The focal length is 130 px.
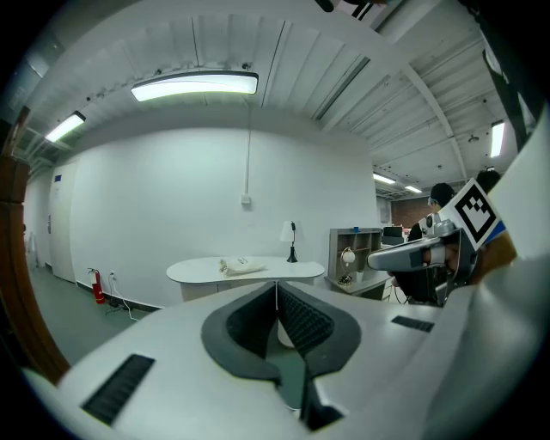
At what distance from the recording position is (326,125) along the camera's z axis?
145.8 cm

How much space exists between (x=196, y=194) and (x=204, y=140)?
0.624 meters

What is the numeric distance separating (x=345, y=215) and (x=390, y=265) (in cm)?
163.8

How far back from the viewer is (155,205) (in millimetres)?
1066

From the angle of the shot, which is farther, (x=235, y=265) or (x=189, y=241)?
(x=189, y=241)

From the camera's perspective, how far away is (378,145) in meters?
1.848

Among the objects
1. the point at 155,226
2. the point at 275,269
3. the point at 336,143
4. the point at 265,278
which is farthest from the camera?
the point at 336,143

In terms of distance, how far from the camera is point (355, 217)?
1621 millimetres

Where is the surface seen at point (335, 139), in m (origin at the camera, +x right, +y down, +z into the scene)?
(0.869, -1.156, 1.604)

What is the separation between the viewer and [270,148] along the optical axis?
1.370 m

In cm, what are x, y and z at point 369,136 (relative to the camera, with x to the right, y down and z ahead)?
(162.1, -143.1, 170.4)

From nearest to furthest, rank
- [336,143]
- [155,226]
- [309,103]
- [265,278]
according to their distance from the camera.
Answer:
1. [265,278]
2. [155,226]
3. [309,103]
4. [336,143]

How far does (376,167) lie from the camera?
2.630 meters

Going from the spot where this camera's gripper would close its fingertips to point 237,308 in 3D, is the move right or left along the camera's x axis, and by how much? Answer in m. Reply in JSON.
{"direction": "left", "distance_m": 0.029}

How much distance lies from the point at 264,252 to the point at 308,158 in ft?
4.013

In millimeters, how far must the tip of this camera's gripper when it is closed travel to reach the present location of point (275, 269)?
878

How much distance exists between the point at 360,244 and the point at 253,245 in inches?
55.11

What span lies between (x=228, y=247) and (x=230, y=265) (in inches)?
18.05

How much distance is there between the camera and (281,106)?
4.474 feet

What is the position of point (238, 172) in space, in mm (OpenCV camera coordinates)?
(-386, -493, 1283)

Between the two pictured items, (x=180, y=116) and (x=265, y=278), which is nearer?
(x=265, y=278)

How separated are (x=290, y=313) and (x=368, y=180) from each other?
2.273 metres

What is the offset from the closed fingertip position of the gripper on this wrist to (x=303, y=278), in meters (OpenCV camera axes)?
(0.176, 0.333, 0.677)

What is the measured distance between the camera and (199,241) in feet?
3.847

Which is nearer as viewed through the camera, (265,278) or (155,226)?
(265,278)

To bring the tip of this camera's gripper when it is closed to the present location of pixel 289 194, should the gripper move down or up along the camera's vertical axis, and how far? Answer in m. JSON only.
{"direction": "up", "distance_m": 0.326}

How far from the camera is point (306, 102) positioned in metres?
1.290
